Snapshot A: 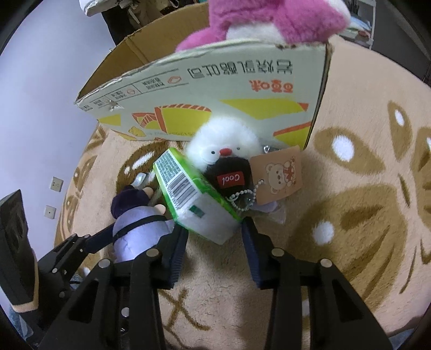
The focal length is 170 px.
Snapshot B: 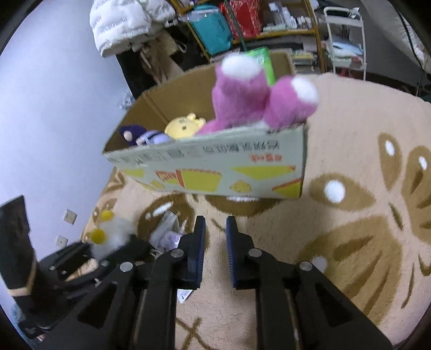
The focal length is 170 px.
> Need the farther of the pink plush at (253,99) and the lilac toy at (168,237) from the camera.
the lilac toy
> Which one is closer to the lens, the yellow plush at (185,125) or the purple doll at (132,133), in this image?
the purple doll
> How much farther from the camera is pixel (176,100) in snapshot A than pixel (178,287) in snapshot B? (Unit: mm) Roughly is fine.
46 millimeters
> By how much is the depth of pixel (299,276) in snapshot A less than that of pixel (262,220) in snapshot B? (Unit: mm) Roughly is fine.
117 millimeters
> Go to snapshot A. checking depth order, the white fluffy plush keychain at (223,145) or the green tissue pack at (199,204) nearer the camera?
the green tissue pack
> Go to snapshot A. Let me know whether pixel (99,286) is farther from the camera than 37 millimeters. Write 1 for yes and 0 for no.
1
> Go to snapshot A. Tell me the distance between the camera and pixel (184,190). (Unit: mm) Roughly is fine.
97 millimeters
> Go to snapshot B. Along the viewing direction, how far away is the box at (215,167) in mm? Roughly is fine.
145 millimeters
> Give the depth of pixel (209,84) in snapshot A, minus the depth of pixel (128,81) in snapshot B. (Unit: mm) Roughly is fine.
-724 millimeters
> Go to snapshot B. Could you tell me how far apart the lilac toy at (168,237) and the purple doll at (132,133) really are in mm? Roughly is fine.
149 millimeters
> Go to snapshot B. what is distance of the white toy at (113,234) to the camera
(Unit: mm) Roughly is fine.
129 millimeters
